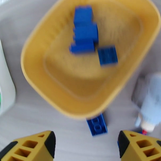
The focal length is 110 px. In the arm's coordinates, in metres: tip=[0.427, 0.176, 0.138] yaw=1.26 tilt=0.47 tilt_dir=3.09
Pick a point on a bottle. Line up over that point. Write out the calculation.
Bottle: pixel (158, 100)
Spot straight below the gripper: (96, 117)
Offset right in the image ≈ 0.083 m
Offset up in the image ≈ 0.023 m
Image right, in the arm's axes = (cos(yaw), sin(yaw)) = (cos(1.26), sin(1.26)) = (0.306, 0.952)
Image up, in the arm's axes = (-sin(yaw), cos(yaw)) = (-0.952, 0.306)
Move = offset right · image right + offset up · image up = 0.083 · (0.306, 0.952) + 0.023 · (-0.952, 0.306) = (0.004, 0.086) m
New position = tip + move = (0.427, 0.176) + (0.004, 0.086) = (0.431, 0.262) m
Distance to move = √(0.004² + 0.086²) = 0.086 m
Already lined up (within 0.02 m)? 0.086 ≥ 0.02, so no
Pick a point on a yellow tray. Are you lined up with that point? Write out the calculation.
Yellow tray: pixel (34, 76)
Spot straight below the gripper: (96, 117)
Offset right in the image ≈ -0.104 m
Offset up in the image ≈ 0.055 m
Image right, in the arm's axes = (cos(yaw), sin(yaw)) = (cos(1.26), sin(1.26)) = (0.306, 0.952)
Image up, in the arm's axes = (-sin(yaw), cos(yaw)) = (-0.952, 0.306)
Move = offset right · image right + offset up · image up = -0.104 · (0.306, 0.952) + 0.055 · (-0.952, 0.306) = (-0.084, -0.082) m
New position = tip + move = (0.427, 0.176) + (-0.084, -0.082) = (0.343, 0.094) m
Distance to move = √((-0.084)² + (-0.082)²) = 0.117 m
Lined up (within 0.02 m)? 0.117 ≥ 0.02, so no
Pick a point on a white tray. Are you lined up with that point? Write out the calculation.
White tray: pixel (5, 87)
Spot straight below the gripper: (96, 117)
Offset right in the image ≈ -0.194 m
Offset up in the image ≈ 0.034 m
Image right, in the arm's axes = (cos(yaw), sin(yaw)) = (cos(1.26), sin(1.26)) = (0.306, 0.952)
Image up, in the arm's axes = (-sin(yaw), cos(yaw)) = (-0.952, 0.306)
Move = offset right · image right + offset up · image up = -0.194 · (0.306, 0.952) + 0.034 · (-0.952, 0.306) = (-0.092, -0.174) m
New position = tip + move = (0.427, 0.176) + (-0.092, -0.174) = (0.335, 0.002) m
Distance to move = √((-0.092)² + (-0.174)²) = 0.197 m
Lined up (within 0.02 m)? 0.197 ≥ 0.02, so no
